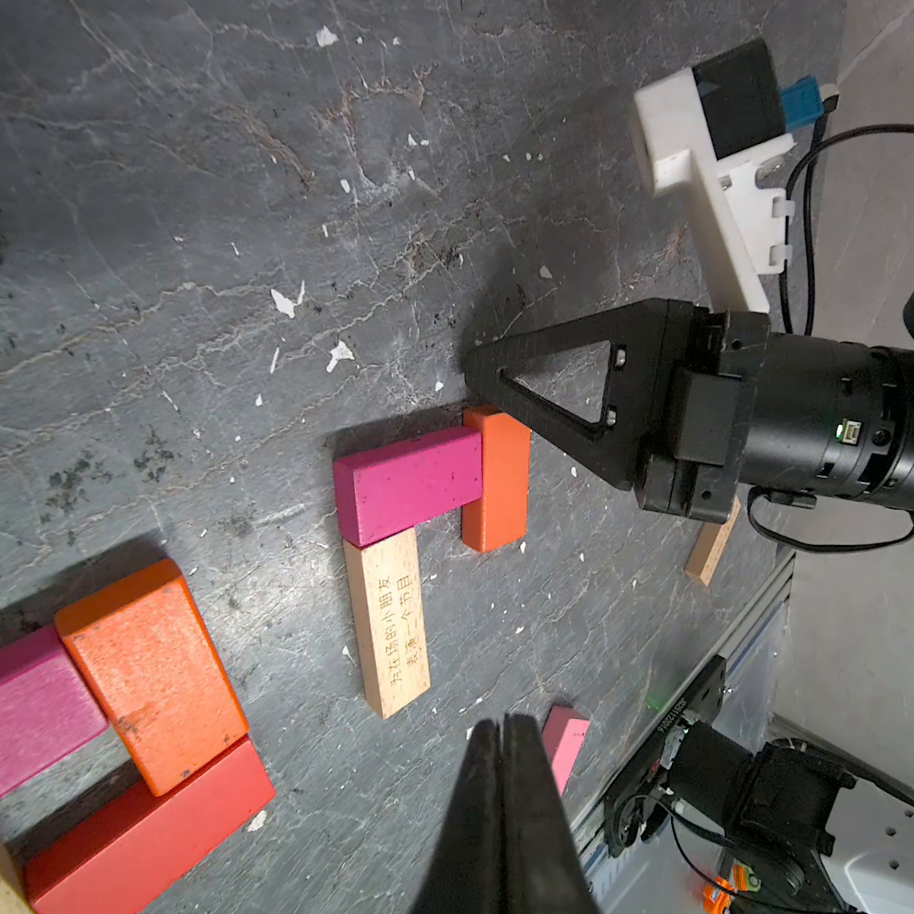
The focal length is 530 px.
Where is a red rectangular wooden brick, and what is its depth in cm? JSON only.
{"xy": [92, 881], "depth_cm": 14.7}
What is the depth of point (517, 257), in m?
0.23
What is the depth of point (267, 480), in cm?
17.3
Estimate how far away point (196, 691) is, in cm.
15.7
